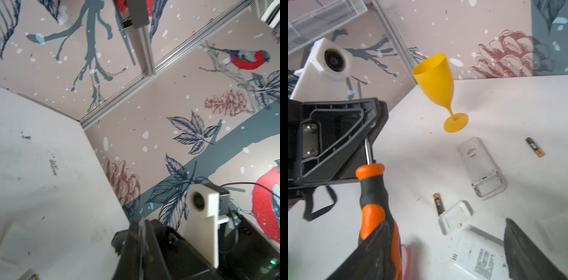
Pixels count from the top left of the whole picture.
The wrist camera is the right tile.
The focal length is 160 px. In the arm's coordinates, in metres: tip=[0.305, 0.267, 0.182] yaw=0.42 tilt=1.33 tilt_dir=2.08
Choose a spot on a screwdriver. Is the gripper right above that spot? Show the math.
Screwdriver: pixel (371, 194)
Where the gripper would land: (493, 279)
Gap right in the picture ≈ -0.047 m
Gap up in the picture ≈ 0.021 m
Picture right, in the arm's axes = (cos(yaw), sin(yaw)) = (cos(0.42), sin(0.42)) = (0.913, 0.408)
Picture up, in the arm's axes = (-sin(yaw), cos(yaw)) = (-0.408, 0.913)
Move = gap right × picture right + gap up × picture up = -0.047 × (0.913, 0.408) + 0.021 × (-0.408, 0.913) = (-0.051, 0.000) m
Goal = tip + move = (0.305, 0.267) + (-0.051, 0.000) = (0.254, 0.267) m
Length of the move = √((-0.051)² + 0.000²) = 0.051 m
Lined up (within 0.02 m)? 0.051 ≥ 0.02, so no
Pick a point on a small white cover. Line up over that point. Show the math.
Small white cover: pixel (455, 216)
Where the gripper would land: (493, 279)
Gap right in the picture ≈ -0.047 m
Gap up in the picture ≈ 0.083 m
Picture right, in the arm's axes = (cos(yaw), sin(yaw)) = (cos(0.42), sin(0.42)) = (0.913, 0.408)
Picture up, in the arm's axes = (-sin(yaw), cos(yaw)) = (-0.408, 0.913)
Move = gap right × picture right + gap up × picture up = -0.047 × (0.913, 0.408) + 0.083 × (-0.408, 0.913) = (-0.077, 0.057) m
Goal = tip + move = (0.305, 0.267) + (-0.077, 0.057) = (0.228, 0.324) m
Length of the move = √((-0.077)² + 0.057²) = 0.096 m
Lined up before the move (within 0.02 m)? 0.096 ≥ 0.02, so no
